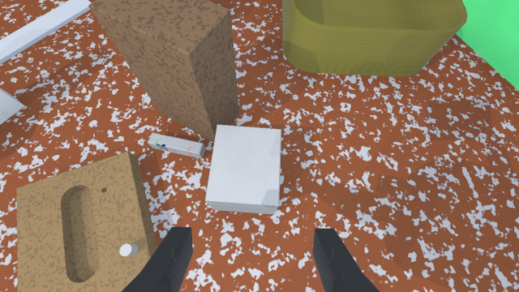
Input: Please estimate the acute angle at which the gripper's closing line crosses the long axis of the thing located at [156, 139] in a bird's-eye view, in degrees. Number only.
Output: 12
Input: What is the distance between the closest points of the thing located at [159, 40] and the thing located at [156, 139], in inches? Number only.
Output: 0.4
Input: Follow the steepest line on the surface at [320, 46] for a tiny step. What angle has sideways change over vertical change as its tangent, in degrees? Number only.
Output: 0
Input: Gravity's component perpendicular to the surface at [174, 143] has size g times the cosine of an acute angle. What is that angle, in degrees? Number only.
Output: 1
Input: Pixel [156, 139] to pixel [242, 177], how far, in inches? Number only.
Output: 4.0
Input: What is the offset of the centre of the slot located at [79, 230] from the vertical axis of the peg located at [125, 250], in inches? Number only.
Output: 1.8
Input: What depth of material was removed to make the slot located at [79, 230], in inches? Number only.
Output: 0.4
